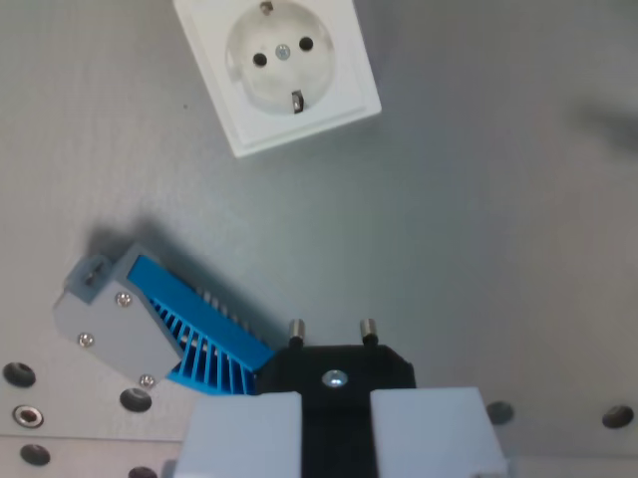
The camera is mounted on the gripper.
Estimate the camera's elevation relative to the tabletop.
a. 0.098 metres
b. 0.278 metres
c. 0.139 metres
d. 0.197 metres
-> b. 0.278 metres
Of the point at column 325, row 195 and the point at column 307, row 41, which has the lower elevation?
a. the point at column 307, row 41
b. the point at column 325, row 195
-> b. the point at column 325, row 195
